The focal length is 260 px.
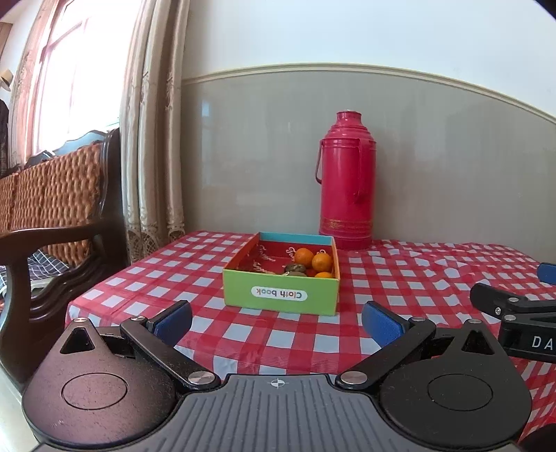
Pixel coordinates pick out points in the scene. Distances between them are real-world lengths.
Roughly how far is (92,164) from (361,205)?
93.2 cm

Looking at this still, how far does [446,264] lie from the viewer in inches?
20.56

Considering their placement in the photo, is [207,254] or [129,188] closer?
[207,254]

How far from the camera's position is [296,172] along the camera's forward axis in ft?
2.561

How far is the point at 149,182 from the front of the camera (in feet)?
2.390

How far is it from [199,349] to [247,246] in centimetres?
25.0

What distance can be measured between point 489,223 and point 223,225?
3.080 feet

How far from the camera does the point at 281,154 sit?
776 millimetres

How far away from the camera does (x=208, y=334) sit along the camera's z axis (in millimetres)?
306

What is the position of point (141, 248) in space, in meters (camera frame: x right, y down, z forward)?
(-0.444, 0.027, 0.766)

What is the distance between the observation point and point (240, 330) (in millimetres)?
321

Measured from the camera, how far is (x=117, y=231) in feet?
2.597

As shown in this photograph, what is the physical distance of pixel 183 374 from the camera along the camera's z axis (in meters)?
0.061

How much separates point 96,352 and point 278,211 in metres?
0.772

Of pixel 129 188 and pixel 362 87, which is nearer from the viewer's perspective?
pixel 362 87

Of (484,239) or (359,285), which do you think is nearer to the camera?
(359,285)

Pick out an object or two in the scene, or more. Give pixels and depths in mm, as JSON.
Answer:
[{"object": "red checked tablecloth", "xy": [417, 275], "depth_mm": 489}, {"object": "curtains", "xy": [153, 139], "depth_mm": 713}, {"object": "tall red thermos flask", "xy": [346, 190], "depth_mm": 611}]

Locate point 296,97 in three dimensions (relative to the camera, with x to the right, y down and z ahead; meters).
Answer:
(0.060, -0.443, 0.724)
